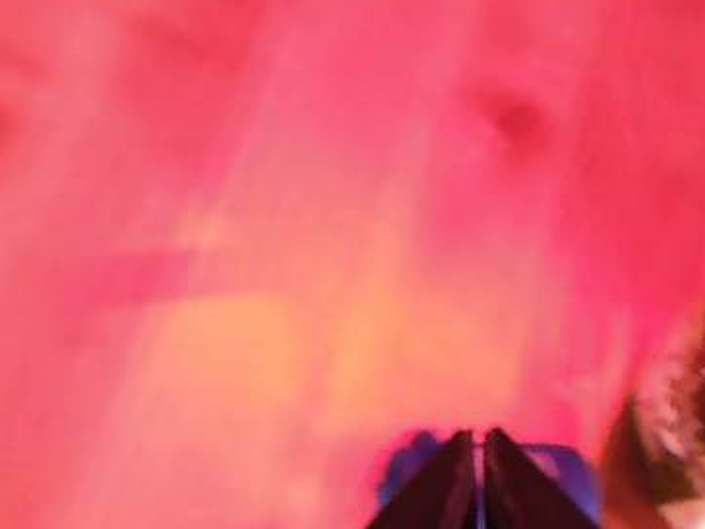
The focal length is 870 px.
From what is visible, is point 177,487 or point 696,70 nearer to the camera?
point 177,487

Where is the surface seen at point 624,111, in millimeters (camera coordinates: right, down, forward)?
(83, -47, 261)

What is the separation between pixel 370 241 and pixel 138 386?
0.070m

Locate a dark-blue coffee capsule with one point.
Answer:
(401, 471)

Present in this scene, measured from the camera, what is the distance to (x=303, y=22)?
0.865 ft

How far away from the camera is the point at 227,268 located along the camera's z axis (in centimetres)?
23.2

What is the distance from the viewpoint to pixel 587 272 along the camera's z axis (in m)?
0.240

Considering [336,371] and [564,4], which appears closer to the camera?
[336,371]

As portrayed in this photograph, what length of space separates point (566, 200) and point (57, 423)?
14.6 centimetres

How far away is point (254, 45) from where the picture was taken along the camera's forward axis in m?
0.259

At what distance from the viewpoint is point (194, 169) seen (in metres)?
0.243

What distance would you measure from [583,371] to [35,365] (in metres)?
0.137

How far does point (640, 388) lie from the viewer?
219 mm

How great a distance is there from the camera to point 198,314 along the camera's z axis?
0.745ft

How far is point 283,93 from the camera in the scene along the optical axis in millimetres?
254

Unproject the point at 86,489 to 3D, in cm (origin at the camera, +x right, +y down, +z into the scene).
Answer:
(-6.1, 5.2, 20.9)

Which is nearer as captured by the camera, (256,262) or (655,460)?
(655,460)

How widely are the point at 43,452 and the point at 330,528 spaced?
6.8 cm
